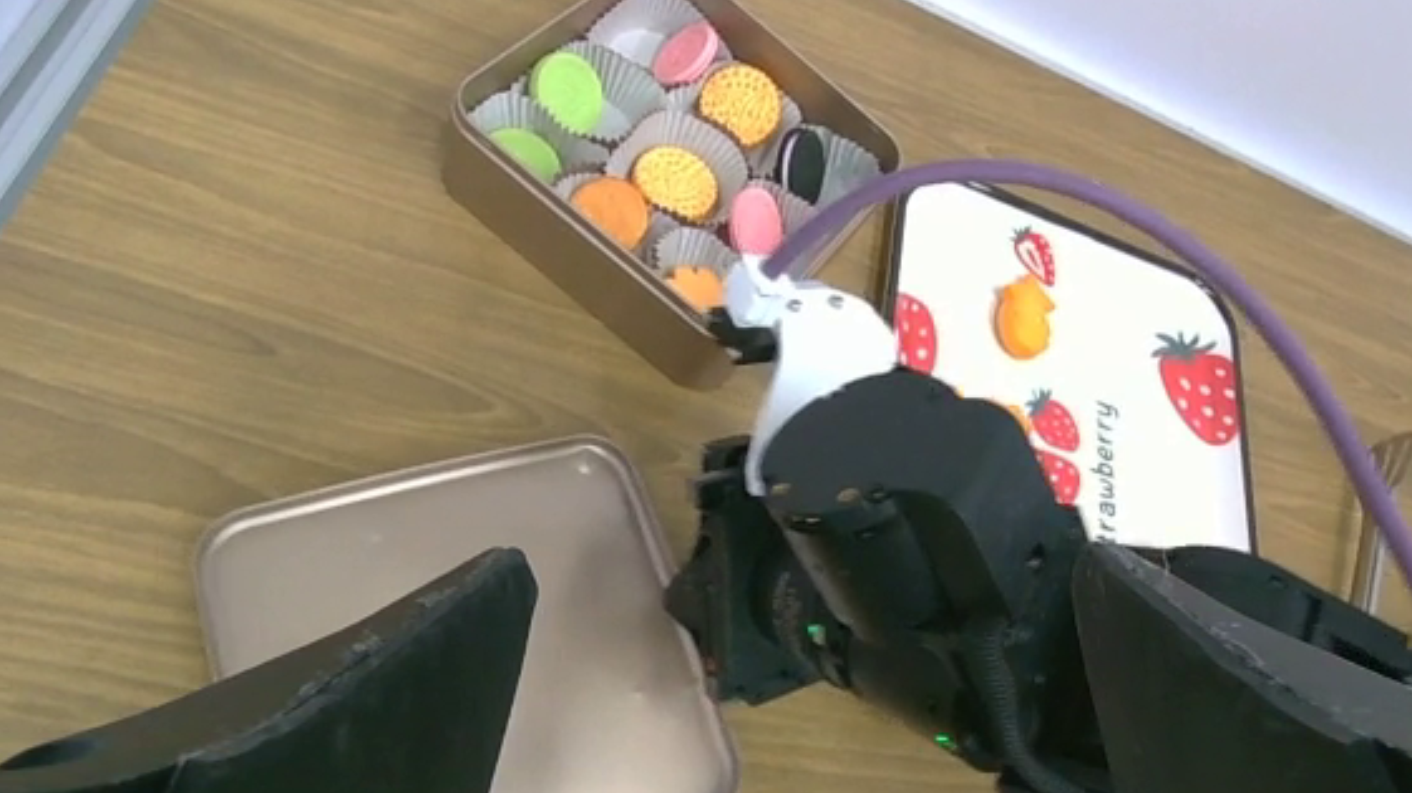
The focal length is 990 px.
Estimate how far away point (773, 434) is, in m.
0.295
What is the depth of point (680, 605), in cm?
42.6
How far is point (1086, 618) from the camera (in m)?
0.149
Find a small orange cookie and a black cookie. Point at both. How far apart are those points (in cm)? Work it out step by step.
Small orange cookie: at (738, 99), depth: about 56.5 cm
Black cookie: at (799, 169), depth: about 56.2 cm
Gap in the image plane: about 5.4 cm
Depth gap = 56.5 - 56.2 = 0.3 cm
Total distance = sqrt(gap in the image plane^2 + depth gap^2) = sqrt(5.4^2 + 0.3^2) = 5.4 cm
